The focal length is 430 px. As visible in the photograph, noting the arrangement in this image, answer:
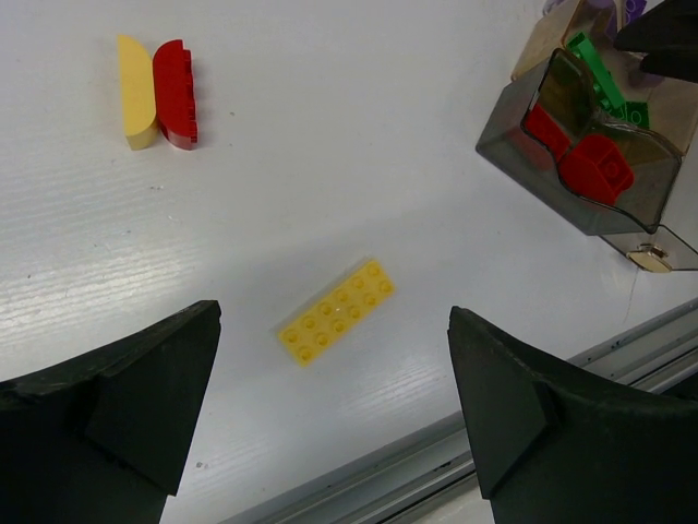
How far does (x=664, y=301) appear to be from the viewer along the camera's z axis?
17.86 inches

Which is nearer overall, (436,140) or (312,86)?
(312,86)

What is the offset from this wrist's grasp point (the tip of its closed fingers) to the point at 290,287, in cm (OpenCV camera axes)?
(-3.8, 0.0, 17.3)

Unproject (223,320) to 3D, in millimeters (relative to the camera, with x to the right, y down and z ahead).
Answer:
(-90, 39, 305)

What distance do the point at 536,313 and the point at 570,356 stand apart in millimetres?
60

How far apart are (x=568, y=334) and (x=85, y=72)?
0.45 meters

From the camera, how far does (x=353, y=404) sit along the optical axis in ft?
1.10

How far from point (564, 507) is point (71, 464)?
84 mm

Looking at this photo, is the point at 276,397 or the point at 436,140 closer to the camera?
the point at 276,397

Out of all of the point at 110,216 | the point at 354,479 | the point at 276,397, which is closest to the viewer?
the point at 110,216

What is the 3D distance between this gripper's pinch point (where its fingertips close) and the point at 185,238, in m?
0.19

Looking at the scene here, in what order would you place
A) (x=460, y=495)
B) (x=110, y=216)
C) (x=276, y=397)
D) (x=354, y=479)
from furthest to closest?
(x=460, y=495)
(x=354, y=479)
(x=276, y=397)
(x=110, y=216)

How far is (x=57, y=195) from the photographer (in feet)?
0.90

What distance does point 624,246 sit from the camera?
41.7cm

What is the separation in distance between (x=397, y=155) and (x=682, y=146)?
25.7 centimetres

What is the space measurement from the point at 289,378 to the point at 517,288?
0.22 m

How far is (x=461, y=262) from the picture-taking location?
37.2 cm

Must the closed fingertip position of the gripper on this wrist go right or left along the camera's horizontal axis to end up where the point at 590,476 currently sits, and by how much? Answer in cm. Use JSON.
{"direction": "right", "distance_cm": 4.2}

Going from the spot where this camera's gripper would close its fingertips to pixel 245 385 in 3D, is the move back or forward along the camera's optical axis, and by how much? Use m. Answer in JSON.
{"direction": "forward", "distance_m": 0.160}

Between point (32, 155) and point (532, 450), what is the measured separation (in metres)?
0.32

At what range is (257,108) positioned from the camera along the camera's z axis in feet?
1.04

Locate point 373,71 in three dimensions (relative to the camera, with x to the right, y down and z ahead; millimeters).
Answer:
(20, -159, 350)

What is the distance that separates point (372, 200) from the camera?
1.136 feet

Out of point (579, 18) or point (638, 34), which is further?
point (579, 18)

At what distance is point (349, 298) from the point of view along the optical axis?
328 mm

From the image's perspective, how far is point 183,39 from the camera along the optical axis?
0.30m

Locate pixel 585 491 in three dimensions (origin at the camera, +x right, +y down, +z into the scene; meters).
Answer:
(0.037, 0.035, 0.066)
